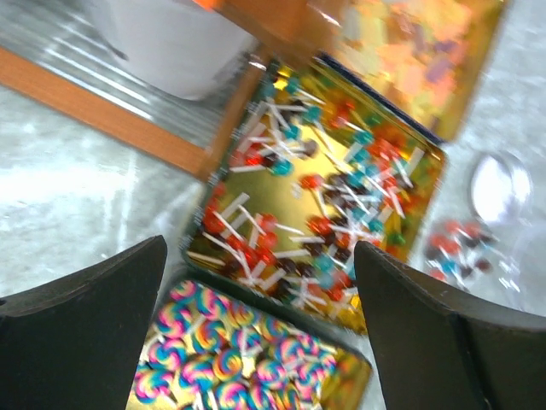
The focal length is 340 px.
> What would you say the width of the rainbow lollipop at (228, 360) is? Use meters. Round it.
Just about 0.02 m.
